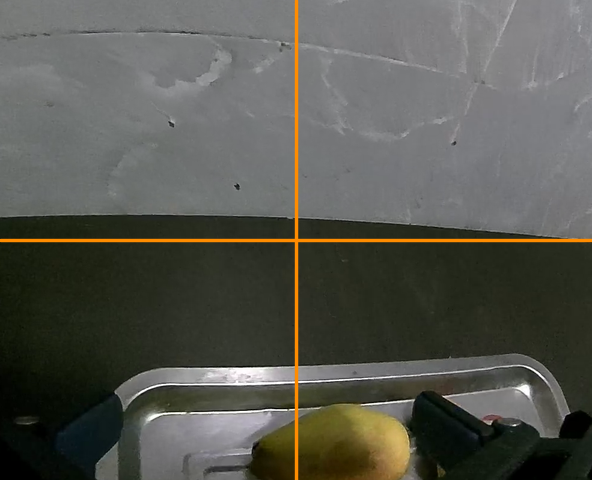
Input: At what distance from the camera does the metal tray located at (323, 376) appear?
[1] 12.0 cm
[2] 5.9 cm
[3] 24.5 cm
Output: [3]
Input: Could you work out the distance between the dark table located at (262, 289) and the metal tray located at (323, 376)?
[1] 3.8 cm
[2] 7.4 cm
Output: [2]
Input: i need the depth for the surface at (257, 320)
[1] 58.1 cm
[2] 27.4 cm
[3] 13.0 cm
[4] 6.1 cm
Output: [2]
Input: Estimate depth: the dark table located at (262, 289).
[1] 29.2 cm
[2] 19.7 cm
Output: [1]
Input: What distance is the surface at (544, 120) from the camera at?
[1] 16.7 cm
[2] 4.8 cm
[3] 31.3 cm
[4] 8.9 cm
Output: [3]
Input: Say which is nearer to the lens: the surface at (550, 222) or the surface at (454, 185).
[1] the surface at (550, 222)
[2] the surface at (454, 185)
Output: [2]
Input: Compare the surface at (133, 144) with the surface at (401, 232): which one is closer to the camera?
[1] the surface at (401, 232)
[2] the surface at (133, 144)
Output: [2]
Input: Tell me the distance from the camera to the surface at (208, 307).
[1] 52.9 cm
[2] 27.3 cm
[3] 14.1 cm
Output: [2]
